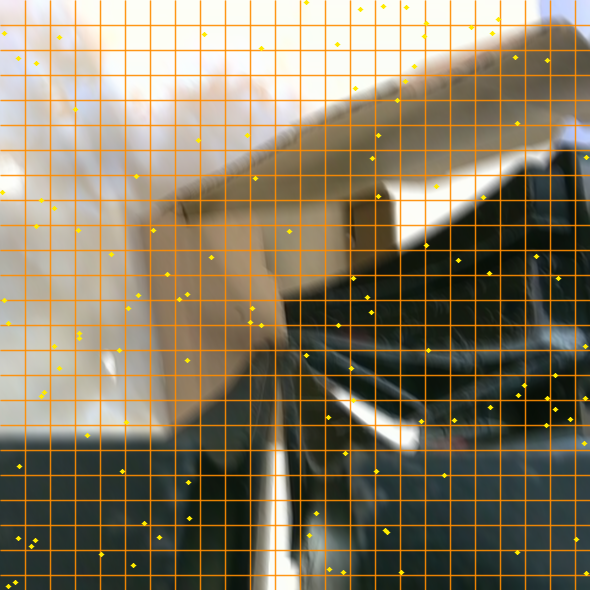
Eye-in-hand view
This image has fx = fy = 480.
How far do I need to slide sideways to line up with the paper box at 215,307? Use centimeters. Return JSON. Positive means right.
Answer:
{"right_cm": -1.9}
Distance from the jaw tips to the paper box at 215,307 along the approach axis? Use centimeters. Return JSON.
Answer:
{"value_cm": 1.4}
